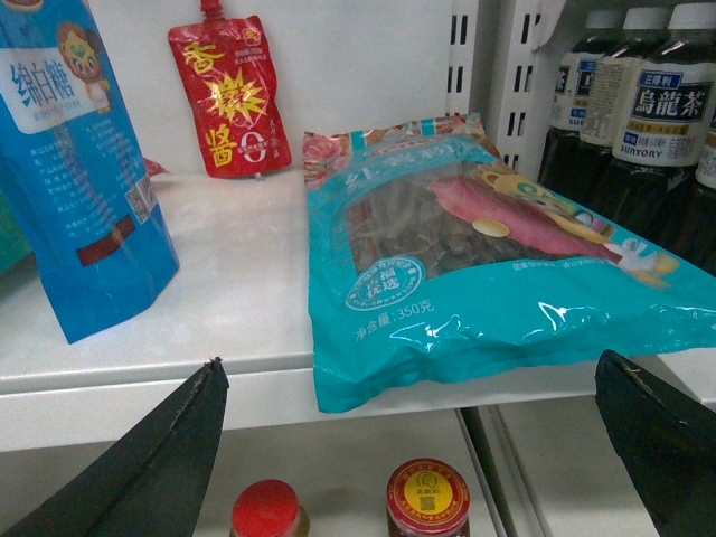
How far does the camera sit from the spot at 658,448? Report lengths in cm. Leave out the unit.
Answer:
8.2
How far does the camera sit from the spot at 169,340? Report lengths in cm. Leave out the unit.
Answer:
23.8
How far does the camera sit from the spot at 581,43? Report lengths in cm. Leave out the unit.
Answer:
44.8
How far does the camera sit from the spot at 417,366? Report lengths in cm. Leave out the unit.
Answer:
19.9
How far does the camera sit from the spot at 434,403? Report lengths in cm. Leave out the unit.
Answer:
21.9
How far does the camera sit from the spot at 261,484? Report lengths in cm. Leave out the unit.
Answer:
35.8
